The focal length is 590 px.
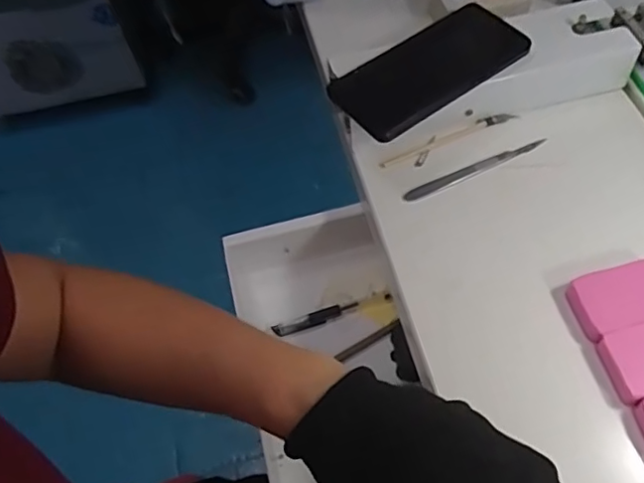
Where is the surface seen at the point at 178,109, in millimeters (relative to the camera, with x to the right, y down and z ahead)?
(-379, -346, 1627)

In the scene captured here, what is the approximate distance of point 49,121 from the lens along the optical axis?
1.65 m

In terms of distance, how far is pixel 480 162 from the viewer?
49.3cm

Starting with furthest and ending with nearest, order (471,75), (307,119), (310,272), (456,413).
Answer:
(307,119) > (310,272) > (471,75) > (456,413)

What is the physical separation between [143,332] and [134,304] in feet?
0.08

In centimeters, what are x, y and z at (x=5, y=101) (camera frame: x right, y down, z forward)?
(-79.8, -35.0, 158.6)

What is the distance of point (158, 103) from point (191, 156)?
0.533 feet

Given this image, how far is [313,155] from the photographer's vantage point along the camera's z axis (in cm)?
161.1

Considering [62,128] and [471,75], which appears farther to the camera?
[62,128]

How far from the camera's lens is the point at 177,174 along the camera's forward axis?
1.74 metres

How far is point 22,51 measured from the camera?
1495 mm

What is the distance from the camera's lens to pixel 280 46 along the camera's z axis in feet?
5.25

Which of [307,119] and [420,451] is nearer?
[420,451]

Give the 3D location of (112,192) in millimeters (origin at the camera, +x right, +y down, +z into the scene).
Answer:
(-610, -141, 1795)

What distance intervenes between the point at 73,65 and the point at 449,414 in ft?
4.94

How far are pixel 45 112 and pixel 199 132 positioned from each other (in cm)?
39.5

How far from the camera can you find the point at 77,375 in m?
0.37

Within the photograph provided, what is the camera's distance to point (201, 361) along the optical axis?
1.074 feet

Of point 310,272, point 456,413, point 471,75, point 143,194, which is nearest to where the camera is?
point 456,413

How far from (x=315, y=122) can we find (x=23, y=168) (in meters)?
0.84

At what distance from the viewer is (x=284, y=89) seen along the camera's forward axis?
5.182 feet

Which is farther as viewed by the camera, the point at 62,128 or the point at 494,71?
the point at 62,128

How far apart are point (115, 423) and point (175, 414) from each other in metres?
0.10
